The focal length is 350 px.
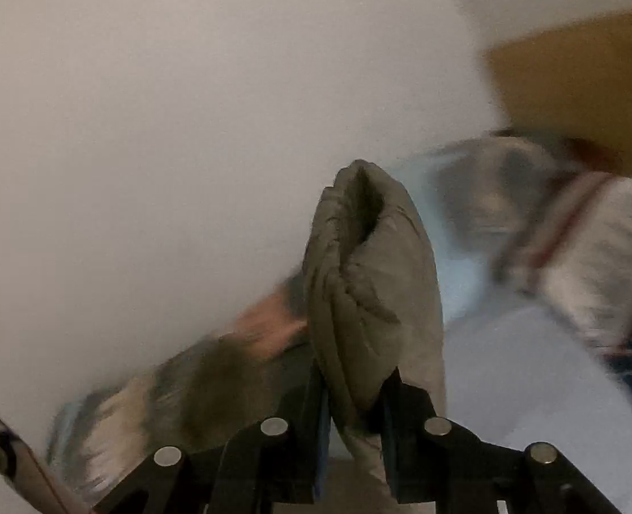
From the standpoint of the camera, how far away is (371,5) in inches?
33.28

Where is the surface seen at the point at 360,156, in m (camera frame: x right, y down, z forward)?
(0.129, -0.300, 1.006)

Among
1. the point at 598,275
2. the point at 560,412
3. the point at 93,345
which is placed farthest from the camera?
the point at 93,345

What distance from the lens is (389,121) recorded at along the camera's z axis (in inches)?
38.42

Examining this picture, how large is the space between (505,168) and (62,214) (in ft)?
4.19

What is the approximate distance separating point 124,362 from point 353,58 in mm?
1311

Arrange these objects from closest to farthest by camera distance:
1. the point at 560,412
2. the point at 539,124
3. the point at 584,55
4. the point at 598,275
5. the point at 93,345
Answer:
the point at 560,412 < the point at 598,275 < the point at 584,55 < the point at 539,124 < the point at 93,345

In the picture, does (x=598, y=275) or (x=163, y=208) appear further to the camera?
(x=163, y=208)

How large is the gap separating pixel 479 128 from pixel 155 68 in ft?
3.39

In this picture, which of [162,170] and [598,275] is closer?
[598,275]

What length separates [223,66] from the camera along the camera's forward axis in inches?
34.67

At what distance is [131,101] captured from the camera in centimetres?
88.1

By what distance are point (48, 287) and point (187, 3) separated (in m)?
1.09

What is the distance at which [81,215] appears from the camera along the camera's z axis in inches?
38.49

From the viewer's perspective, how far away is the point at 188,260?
1064mm

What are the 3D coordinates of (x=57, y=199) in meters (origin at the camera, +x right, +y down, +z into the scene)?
(-0.889, -0.199, 0.946)

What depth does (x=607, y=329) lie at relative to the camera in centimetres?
38.9

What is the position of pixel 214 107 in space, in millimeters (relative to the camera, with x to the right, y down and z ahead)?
(-300, -429, 921)

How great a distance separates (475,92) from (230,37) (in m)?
0.78

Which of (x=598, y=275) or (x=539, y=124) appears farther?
(x=539, y=124)

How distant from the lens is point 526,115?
841 millimetres

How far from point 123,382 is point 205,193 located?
32.26 inches

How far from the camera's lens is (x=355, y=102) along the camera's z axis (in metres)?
0.95
